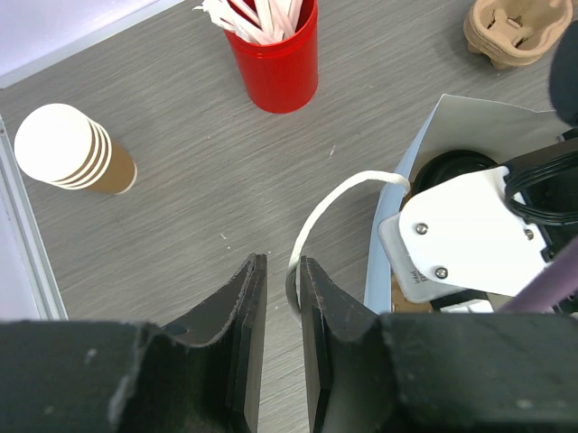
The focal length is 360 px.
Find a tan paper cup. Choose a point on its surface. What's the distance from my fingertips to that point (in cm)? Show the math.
Where the fingertips would meet: pixel (281, 261), depth ~ 14.9 cm
Tan paper cup: pixel (55, 140), depth ~ 37.9 cm
Forward = object depth - fingertip depth = 37.9 - 14.9 = 23.0 cm
Right of the fingertips ~ -24.9 cm
Down from the fingertips ~ -10.3 cm
Straight-line distance = sqrt(forward**2 + right**2 + down**2) = sqrt(23.0**2 + (-24.9)**2 + (-10.3)**2) = 35.4 cm
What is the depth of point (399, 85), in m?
0.497
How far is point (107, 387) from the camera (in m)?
0.030
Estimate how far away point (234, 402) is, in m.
0.065
